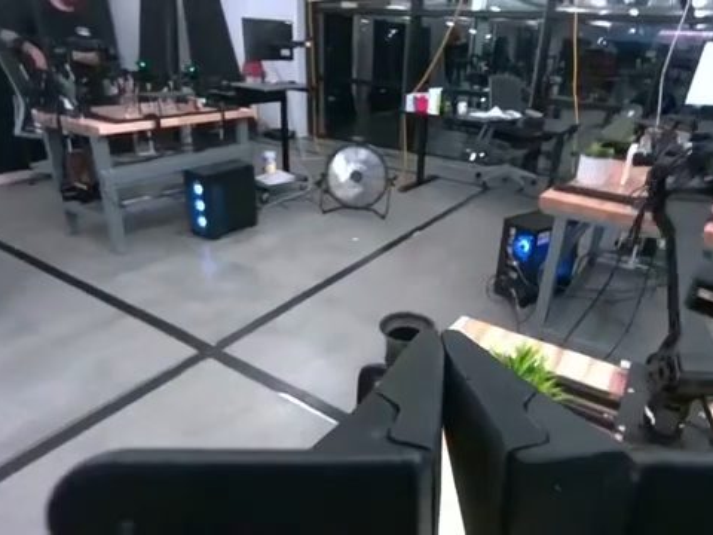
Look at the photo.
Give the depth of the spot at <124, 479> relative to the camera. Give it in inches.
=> Roughly 1.5 in from the viewpoint.
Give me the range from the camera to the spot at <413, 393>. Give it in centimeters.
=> Maybe 7.3 cm.
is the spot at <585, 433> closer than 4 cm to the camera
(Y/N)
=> N
